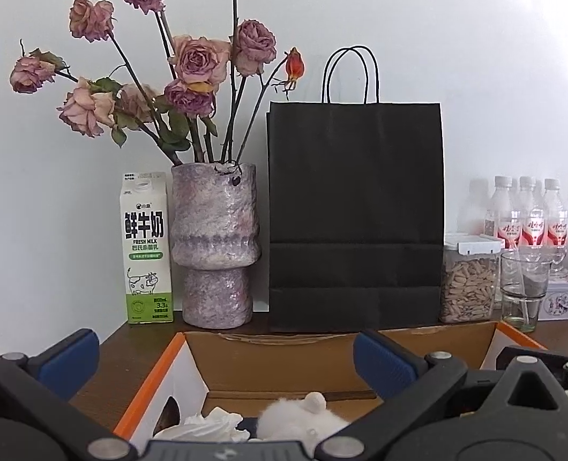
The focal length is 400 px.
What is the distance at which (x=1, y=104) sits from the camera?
25.49 inches

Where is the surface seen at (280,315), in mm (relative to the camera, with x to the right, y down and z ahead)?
(-4, 122, 569)

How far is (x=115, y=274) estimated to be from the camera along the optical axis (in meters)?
0.685

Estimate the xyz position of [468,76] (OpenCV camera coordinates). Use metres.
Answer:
(0.347, -0.279, 0.643)

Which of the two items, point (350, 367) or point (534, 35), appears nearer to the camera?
point (350, 367)

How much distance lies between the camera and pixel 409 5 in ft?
2.065

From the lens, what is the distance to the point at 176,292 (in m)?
0.630

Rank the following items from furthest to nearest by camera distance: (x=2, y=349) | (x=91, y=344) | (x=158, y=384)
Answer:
(x=2, y=349)
(x=158, y=384)
(x=91, y=344)

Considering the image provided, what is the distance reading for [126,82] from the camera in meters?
0.637

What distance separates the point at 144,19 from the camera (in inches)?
24.90

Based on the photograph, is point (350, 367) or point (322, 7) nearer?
point (350, 367)

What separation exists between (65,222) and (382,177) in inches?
22.29

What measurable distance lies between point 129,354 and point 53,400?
17.97 inches

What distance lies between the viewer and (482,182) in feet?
2.179

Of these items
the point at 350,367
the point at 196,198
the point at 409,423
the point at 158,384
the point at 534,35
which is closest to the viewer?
the point at 409,423

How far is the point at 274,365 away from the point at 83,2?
515mm

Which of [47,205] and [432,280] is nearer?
[432,280]

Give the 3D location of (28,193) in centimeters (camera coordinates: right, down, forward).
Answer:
(-49.9, -7.6, 66.9)

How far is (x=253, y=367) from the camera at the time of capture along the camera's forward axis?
1.225 ft

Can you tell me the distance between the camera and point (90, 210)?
2.206ft

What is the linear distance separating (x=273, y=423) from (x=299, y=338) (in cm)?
15.1

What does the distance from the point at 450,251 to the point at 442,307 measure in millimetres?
91

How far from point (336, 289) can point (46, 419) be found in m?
0.525
